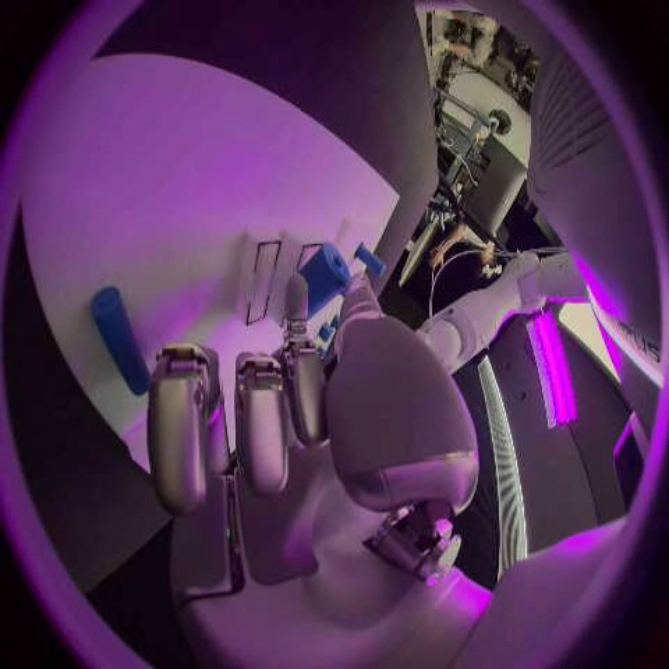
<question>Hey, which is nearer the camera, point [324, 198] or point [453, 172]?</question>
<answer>point [324, 198]</answer>
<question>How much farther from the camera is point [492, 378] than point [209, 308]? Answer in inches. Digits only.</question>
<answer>88.7</answer>
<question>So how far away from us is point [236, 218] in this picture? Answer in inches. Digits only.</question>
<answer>3.4</answer>
